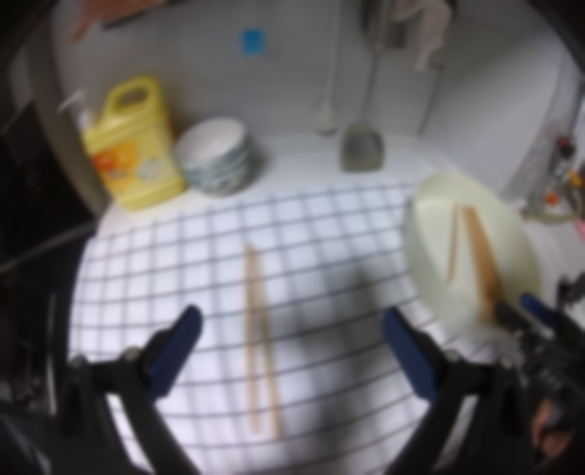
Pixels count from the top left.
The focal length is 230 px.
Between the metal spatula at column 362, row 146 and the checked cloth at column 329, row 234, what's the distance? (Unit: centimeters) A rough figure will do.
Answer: approximately 18 cm
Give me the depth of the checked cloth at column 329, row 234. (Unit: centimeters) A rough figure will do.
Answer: approximately 32 cm
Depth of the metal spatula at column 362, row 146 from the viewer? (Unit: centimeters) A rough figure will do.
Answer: approximately 36 cm
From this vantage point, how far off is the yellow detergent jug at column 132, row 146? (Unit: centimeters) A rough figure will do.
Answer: approximately 24 cm
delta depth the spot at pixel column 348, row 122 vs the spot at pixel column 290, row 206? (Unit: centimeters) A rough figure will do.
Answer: approximately 7 cm
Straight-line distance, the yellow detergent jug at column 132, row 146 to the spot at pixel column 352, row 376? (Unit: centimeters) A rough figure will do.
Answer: approximately 41 cm
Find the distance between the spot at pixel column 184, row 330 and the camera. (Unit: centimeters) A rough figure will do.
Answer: approximately 9 cm
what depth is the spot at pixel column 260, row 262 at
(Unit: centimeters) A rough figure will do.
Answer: approximately 29 cm
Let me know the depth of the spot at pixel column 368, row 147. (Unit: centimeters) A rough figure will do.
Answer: approximately 36 cm
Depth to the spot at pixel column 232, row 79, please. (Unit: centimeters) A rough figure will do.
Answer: approximately 28 cm
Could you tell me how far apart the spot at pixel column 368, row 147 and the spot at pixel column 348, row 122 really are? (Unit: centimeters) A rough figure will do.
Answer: approximately 9 cm
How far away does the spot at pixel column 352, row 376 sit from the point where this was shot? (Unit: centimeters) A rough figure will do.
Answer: approximately 21 cm
